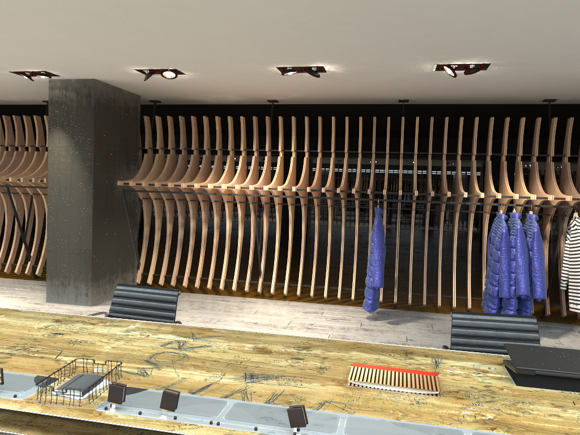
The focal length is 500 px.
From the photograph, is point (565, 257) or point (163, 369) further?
point (565, 257)

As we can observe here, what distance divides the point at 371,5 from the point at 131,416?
2.84m

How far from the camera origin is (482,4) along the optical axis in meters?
3.27

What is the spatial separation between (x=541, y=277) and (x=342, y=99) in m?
3.37

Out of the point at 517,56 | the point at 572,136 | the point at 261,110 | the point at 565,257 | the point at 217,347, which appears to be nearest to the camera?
the point at 217,347

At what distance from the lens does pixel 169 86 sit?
639 centimetres

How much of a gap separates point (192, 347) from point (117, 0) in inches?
94.4

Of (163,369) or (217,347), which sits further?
(217,347)

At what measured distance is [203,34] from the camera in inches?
162

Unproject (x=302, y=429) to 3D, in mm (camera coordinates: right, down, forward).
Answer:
(40, 729, 1659)

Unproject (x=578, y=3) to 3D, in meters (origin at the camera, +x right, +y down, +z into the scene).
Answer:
(1.83, -1.31, 3.19)

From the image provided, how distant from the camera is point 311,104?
8185 millimetres

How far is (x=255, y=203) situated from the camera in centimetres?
650

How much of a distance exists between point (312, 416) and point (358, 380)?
1.13ft

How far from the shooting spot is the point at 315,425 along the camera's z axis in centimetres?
168

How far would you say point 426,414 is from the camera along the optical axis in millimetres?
1809

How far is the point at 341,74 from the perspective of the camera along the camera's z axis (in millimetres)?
5404

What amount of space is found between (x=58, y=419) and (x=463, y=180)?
40.8 feet

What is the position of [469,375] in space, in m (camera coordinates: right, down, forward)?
(0.79, 0.73, 2.20)

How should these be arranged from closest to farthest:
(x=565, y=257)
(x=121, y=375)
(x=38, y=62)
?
1. (x=121, y=375)
2. (x=38, y=62)
3. (x=565, y=257)

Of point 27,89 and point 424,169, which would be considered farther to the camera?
point 424,169

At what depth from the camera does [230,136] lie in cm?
709

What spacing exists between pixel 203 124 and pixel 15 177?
481cm
